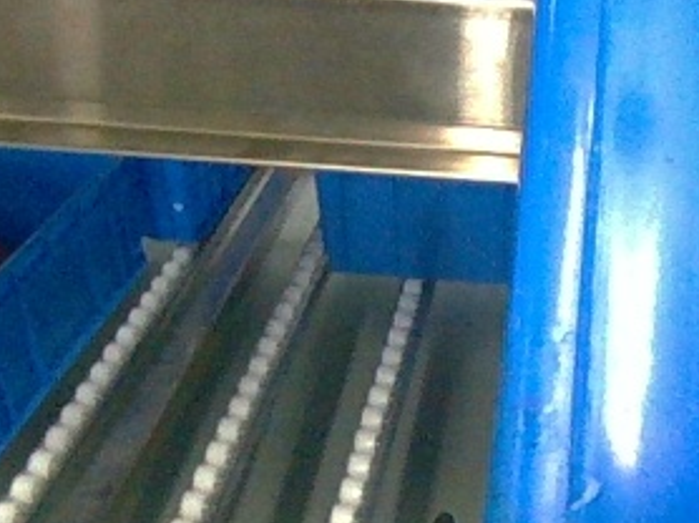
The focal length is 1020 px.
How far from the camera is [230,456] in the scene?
1.10m

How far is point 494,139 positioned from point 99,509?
65.9cm

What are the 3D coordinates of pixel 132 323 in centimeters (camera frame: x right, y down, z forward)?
(-25.9, 7.7, 129.1)

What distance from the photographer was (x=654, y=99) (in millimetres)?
74

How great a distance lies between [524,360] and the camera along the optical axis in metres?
0.07

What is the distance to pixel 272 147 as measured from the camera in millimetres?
586

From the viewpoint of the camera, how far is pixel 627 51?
2.98 inches

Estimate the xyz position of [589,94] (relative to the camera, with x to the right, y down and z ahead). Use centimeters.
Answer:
(1.8, -1.3, 7.6)

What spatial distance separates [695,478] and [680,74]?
30 mm

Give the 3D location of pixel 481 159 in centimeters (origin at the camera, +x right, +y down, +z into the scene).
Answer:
(7.1, -5.4, 54.8)

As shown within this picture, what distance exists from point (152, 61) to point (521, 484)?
0.54 metres

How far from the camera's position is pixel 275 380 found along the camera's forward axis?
121.6 centimetres

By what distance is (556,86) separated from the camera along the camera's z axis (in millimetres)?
77

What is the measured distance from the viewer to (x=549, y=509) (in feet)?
0.23

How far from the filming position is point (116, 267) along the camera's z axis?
1.31 meters
